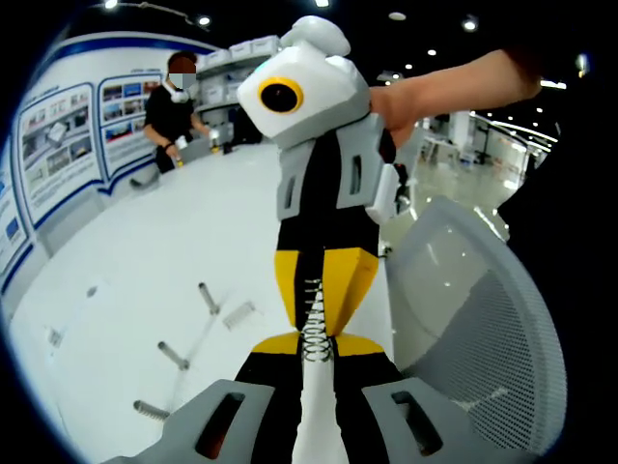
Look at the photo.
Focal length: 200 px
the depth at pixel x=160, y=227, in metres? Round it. I'd estimate 0.45 m.
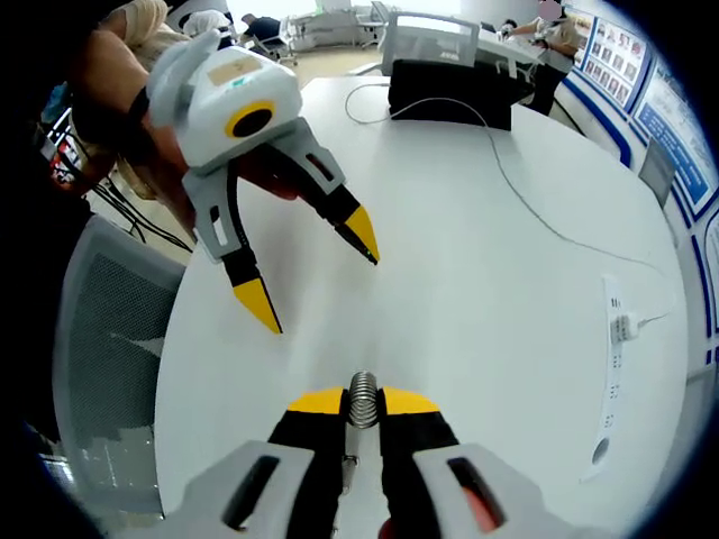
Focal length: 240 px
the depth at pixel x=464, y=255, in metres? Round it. I'd estimate 0.23 m.
